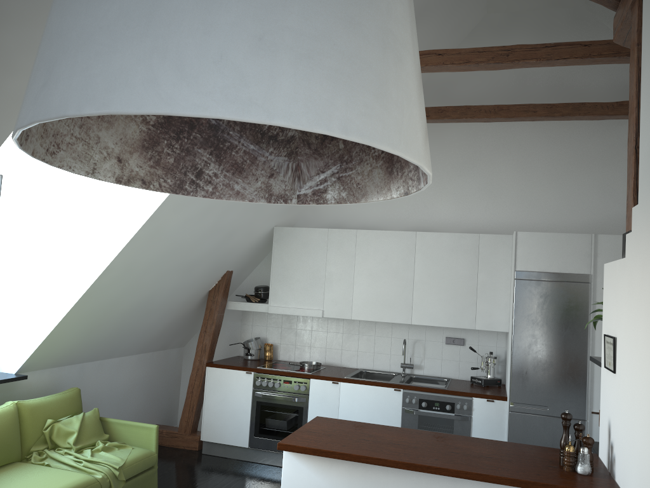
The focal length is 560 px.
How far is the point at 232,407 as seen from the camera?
5.59 m

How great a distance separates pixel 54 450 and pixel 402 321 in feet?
10.3

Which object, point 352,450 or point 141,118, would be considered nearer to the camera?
point 141,118

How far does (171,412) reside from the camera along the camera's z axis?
642 cm

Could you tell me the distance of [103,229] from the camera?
417 cm

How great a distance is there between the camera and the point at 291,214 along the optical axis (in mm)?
6063

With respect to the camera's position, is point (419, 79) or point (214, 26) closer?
point (214, 26)

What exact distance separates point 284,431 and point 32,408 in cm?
229

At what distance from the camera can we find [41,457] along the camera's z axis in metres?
3.95

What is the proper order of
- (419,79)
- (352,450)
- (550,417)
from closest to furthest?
(419,79), (352,450), (550,417)

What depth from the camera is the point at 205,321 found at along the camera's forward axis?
5.91m

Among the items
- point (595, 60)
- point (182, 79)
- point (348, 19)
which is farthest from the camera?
point (595, 60)

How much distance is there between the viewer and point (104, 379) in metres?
5.28

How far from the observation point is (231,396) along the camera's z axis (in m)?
5.61

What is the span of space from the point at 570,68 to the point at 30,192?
515cm

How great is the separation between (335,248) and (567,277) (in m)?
2.19

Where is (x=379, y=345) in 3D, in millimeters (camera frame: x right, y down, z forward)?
(584, 1083, 5984)

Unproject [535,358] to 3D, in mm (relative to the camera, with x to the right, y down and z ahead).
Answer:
(1803, 976, 4824)

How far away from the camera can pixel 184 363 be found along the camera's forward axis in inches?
260

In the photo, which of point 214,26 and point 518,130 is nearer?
point 214,26

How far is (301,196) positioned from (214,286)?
475 centimetres

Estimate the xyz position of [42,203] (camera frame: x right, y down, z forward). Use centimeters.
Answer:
(-218, -32, 435)

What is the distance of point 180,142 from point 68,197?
3.41 m
